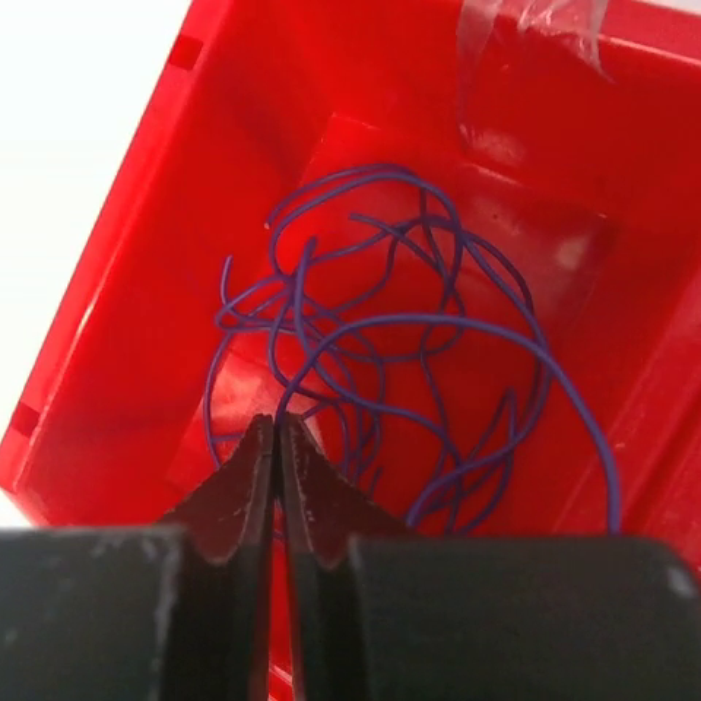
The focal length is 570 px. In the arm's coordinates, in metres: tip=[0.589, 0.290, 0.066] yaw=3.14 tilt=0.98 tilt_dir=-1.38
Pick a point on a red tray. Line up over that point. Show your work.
Red tray: pixel (603, 178)
Going straight down, the gripper lands at: (309, 420)
Gap right in the image: about 0.081 m
Gap up in the image: about 0.059 m
Image right, in the arm's axes = (cos(yaw), sin(yaw)) = (cos(3.14), sin(3.14)) = (-1.000, 0.002)
Image up, in the arm's axes = (-sin(yaw), cos(yaw)) = (-0.002, -1.000)
Move = gap right * image right + gap up * image up = 0.081 * (-1.000, 0.002) + 0.059 * (-0.002, -1.000) = (-0.081, -0.059) m
New position = tip + move = (0.589, 0.290) + (-0.081, -0.059) = (0.508, 0.231) m
Distance to move = sqrt((-0.081)^2 + (-0.059)^2) = 0.100 m
Lined up before the move (within 0.02 m)? 0.100 >= 0.02, so no
